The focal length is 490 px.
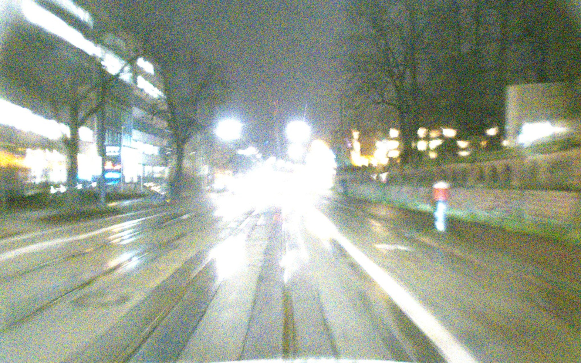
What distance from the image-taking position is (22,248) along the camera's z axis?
11.4 meters

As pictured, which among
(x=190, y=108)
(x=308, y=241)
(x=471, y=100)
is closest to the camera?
(x=308, y=241)

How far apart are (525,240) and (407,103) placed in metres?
25.1

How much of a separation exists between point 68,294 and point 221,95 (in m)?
41.4

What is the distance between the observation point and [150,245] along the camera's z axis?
1219 centimetres

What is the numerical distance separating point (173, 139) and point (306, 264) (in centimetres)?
3612

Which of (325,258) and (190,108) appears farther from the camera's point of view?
(190,108)

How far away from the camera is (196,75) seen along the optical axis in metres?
44.1

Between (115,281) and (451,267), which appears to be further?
(451,267)

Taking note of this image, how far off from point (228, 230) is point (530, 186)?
353 inches

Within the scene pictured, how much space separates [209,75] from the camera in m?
43.5

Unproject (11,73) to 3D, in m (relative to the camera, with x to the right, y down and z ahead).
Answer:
(-11.53, -4.26, 20.32)

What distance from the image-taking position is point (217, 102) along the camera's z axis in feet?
131

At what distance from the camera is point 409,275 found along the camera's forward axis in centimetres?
797

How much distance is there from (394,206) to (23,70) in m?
18.9

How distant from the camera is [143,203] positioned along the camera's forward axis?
3479 centimetres

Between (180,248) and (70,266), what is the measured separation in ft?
8.47

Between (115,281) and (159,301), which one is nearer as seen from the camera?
(159,301)

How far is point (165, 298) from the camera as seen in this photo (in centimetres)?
662

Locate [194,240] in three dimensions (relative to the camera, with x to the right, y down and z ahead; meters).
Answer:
(-2.47, 1.45, 12.56)

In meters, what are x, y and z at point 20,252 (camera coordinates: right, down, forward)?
(-6.07, 1.53, 11.06)

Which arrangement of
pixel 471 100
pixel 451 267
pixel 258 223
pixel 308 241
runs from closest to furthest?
1. pixel 451 267
2. pixel 308 241
3. pixel 258 223
4. pixel 471 100

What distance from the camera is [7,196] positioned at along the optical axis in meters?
35.1
